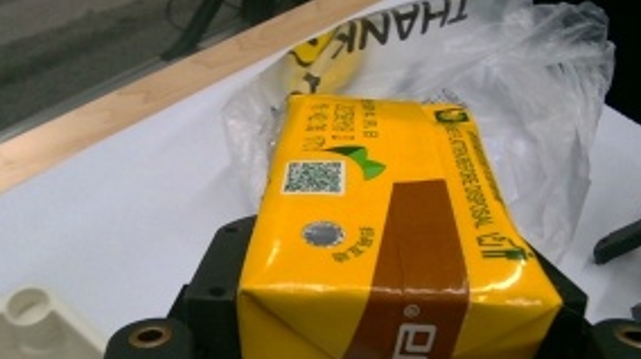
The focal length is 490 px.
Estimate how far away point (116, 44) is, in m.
1.461
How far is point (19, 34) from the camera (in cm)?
140.5
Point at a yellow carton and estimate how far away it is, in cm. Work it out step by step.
Position in the image: (400, 301)
Edge pixels: (240, 307), (558, 307)
Apparent size = 558 - 240 = 318 px
Real size ≈ 4.4 cm
Distance = focal length × real size / apparent size = 490 × 4.4 / 318 = 6.8 cm
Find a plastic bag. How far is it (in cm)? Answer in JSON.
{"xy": [481, 50], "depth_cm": 41.9}
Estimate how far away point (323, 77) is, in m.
0.375
